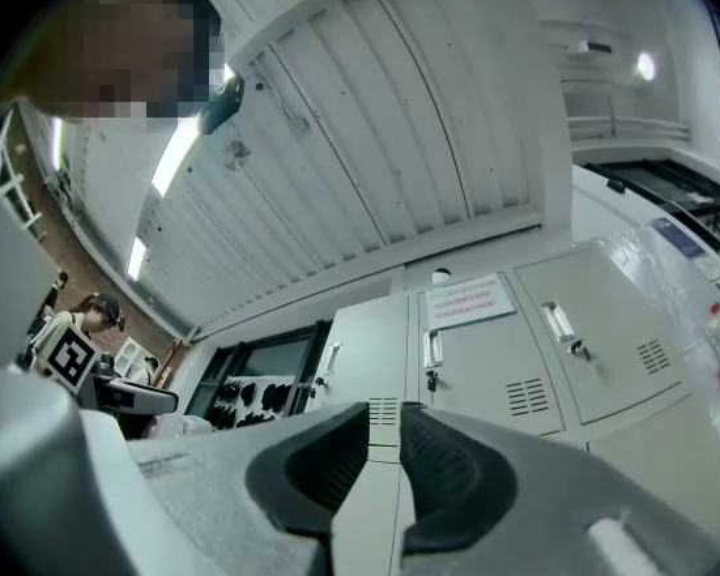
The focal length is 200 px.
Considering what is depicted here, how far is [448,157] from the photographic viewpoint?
115.3cm

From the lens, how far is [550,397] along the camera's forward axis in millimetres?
218

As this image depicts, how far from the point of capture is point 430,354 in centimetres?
41.8

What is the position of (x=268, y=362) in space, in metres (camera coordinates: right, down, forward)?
(-1.189, 0.932, 2.341)

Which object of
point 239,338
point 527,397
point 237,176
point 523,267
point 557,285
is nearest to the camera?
point 527,397

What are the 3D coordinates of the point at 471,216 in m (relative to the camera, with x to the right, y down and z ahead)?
(0.860, -0.584, 1.378)

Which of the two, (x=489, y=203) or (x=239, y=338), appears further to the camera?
(x=239, y=338)

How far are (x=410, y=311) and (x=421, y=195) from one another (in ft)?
3.84

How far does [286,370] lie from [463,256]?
81.69 inches

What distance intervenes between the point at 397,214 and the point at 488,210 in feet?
2.36

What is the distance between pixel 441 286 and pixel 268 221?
5.707 feet

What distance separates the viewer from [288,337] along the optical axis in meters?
2.40

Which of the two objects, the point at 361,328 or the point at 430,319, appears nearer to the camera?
the point at 430,319

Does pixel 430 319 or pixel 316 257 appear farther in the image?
pixel 316 257

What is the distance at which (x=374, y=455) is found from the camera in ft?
1.02

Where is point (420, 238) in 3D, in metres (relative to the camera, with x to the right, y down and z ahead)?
(0.486, -0.414, 1.556)

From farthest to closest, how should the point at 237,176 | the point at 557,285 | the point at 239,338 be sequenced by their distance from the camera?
the point at 239,338 → the point at 237,176 → the point at 557,285

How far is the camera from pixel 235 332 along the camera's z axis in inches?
108.44

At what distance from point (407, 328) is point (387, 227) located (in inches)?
49.81

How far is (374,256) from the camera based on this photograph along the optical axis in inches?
68.42

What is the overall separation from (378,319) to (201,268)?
9.467ft

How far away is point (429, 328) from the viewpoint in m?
0.47

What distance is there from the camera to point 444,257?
140.7cm
